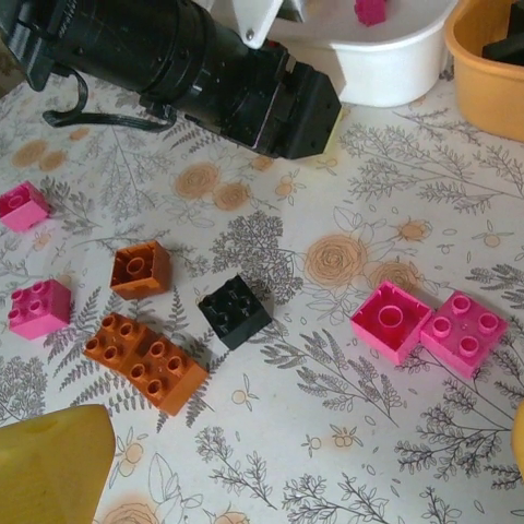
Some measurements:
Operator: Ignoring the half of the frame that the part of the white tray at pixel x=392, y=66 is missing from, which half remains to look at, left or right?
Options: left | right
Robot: right
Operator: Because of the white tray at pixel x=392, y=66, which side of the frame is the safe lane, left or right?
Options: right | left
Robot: left
